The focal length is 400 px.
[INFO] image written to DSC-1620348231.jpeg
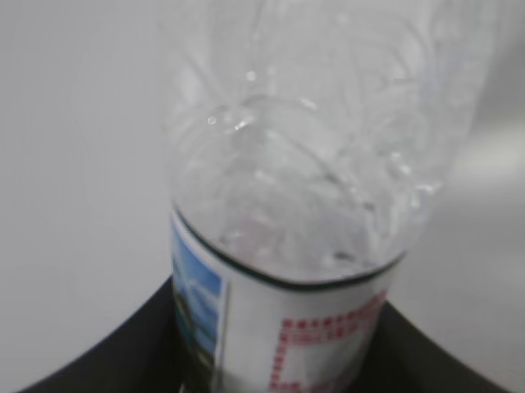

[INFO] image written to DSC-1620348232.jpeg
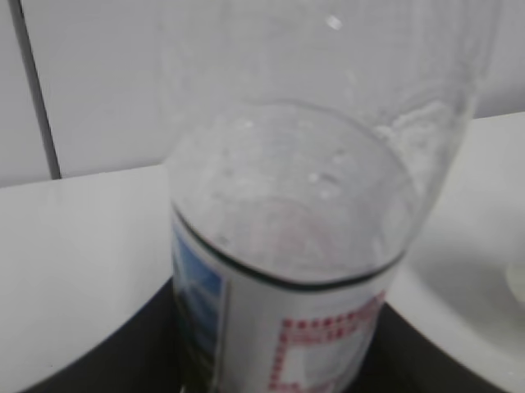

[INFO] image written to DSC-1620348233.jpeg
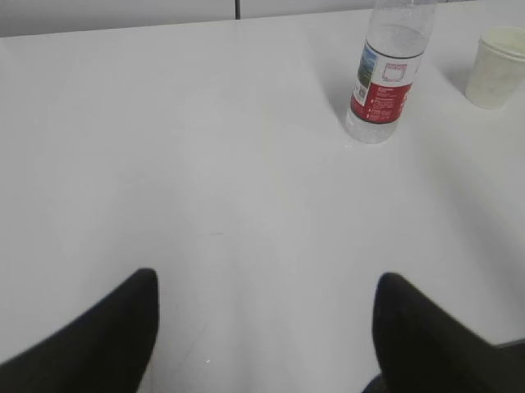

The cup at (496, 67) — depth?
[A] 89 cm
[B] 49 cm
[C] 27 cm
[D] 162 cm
B
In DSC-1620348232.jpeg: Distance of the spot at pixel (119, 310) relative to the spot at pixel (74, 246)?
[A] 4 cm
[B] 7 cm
B
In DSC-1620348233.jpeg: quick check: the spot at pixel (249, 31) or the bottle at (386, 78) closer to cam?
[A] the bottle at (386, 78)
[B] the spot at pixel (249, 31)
A
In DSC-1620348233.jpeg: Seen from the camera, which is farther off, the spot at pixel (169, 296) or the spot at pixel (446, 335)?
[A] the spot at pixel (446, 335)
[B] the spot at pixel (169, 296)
B
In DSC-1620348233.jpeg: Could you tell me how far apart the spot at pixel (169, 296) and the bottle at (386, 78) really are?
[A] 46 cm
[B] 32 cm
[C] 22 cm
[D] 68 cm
B
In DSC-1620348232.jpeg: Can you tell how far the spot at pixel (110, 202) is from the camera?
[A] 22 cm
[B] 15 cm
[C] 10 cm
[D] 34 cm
D
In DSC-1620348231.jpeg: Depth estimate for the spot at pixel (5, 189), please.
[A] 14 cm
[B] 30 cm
B
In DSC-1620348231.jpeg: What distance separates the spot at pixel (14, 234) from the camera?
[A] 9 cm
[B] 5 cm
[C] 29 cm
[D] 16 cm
C
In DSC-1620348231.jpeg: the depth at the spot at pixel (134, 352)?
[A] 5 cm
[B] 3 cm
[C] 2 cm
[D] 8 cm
D
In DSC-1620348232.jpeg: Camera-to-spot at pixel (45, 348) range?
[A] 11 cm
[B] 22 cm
B
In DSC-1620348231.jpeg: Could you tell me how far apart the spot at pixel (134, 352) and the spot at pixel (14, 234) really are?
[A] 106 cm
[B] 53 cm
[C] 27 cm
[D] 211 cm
C
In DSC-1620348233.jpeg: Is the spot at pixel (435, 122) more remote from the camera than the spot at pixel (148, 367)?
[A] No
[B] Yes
B
